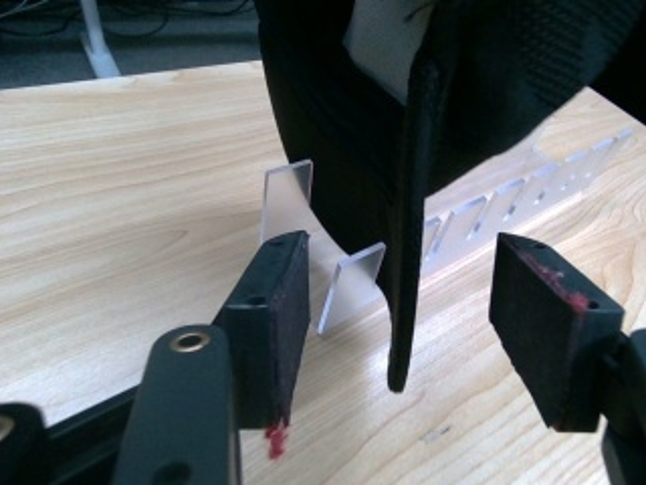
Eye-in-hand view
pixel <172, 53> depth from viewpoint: 1616 millimeters
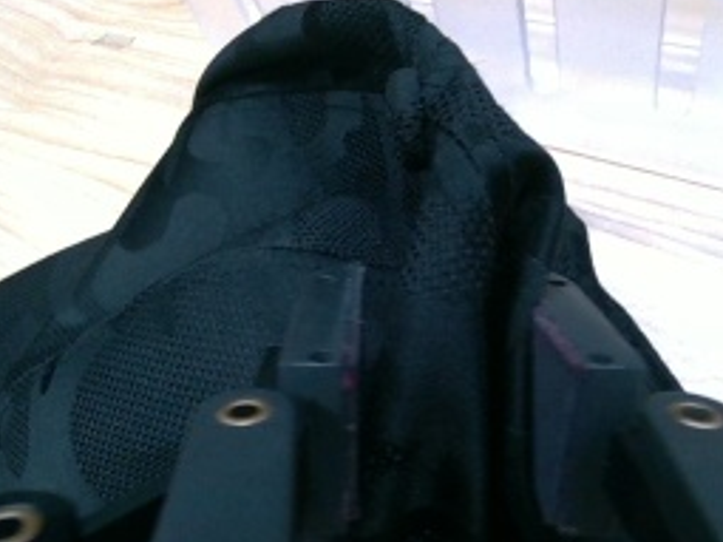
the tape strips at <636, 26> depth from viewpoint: 158 millimeters
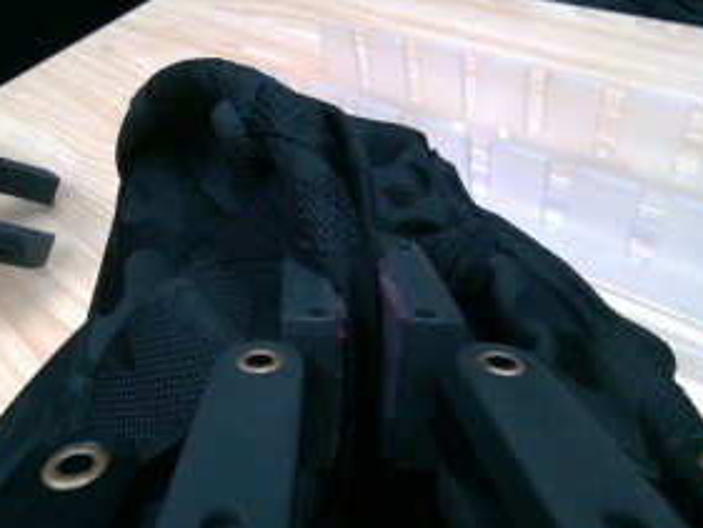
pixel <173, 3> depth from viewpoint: 555 millimeters
